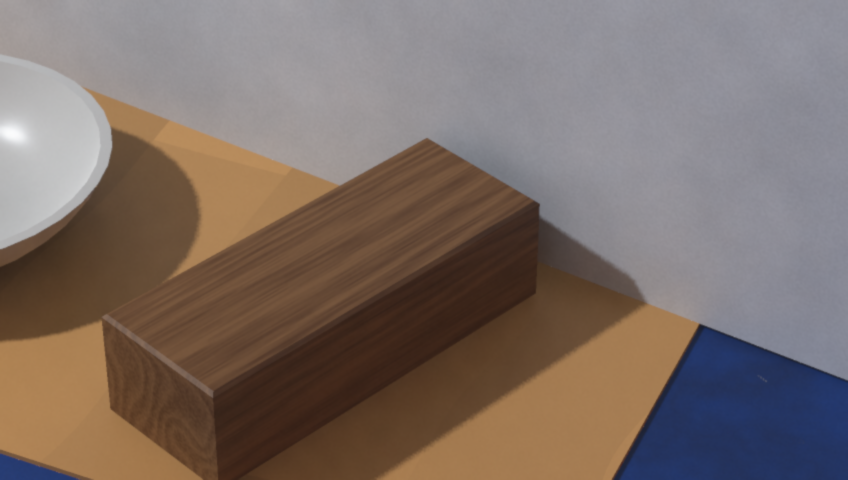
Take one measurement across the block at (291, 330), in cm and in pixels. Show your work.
Real span ≈ 11.2 cm
Endpoints: (127, 421), (530, 199)
Apparent span = √((530 - 127)² + (421 - 199)²) = 460 px
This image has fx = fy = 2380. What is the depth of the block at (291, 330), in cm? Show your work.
Depth = focal length · real span / apparent span = 2380 · 11.2 / 460 = 57.9 cm
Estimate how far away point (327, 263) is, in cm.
56.2
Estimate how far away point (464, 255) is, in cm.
57.0
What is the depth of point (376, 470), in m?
0.55
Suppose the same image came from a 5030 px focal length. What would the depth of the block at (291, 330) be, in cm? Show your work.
Depth = focal length · real span / apparent span = 5030 · 11.2 / 460 = 122.5 cm
